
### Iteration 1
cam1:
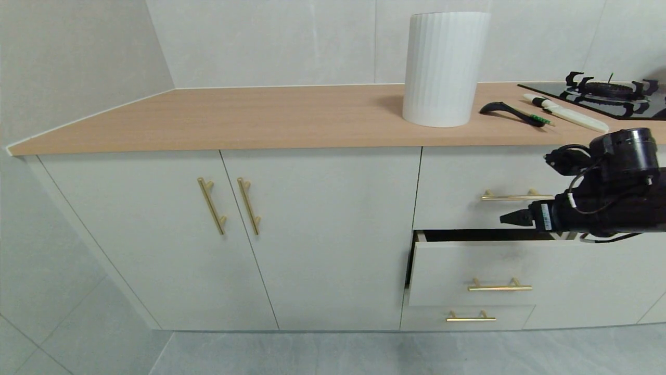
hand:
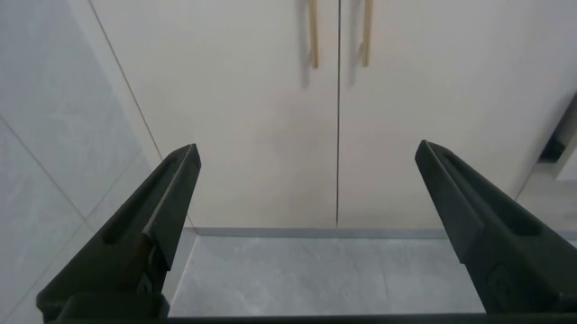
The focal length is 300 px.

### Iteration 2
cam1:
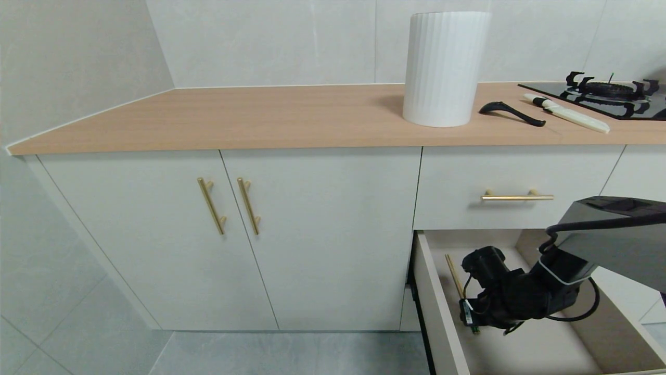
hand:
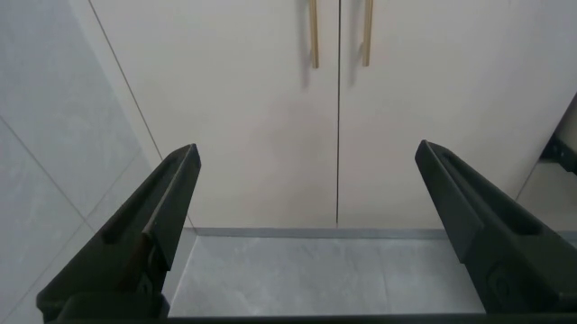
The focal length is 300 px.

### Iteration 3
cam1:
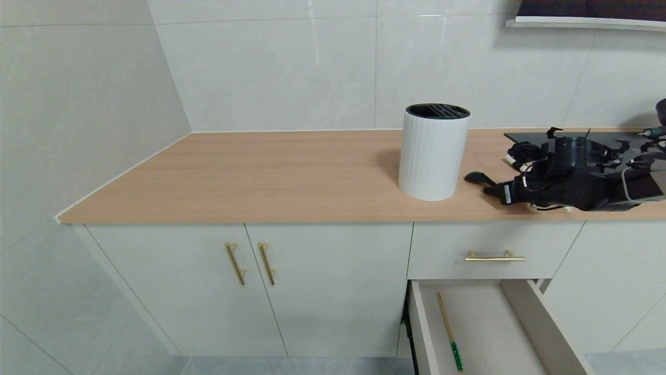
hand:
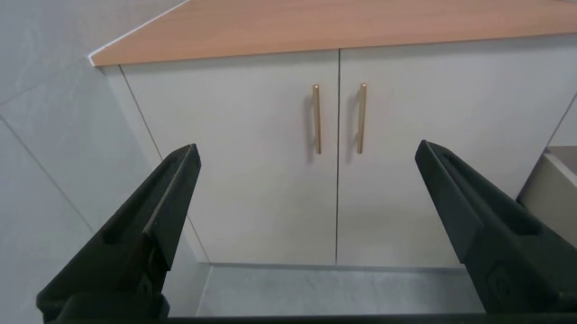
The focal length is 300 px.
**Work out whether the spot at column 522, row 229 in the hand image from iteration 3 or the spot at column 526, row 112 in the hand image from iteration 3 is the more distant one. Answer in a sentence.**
My answer is the spot at column 526, row 112 in the hand image from iteration 3.

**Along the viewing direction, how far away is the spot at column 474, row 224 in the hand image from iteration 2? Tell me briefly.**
0.086 m, roughly.

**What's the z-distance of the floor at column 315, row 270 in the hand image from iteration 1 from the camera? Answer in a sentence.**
It's 0.810 m away.

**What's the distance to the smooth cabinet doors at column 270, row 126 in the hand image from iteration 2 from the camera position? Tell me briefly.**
Looks like 0.595 m.

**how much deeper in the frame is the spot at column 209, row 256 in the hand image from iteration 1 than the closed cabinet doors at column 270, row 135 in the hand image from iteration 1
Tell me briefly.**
About 0.269 m further away.

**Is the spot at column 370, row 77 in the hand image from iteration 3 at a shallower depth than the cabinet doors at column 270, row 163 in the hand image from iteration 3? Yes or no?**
yes

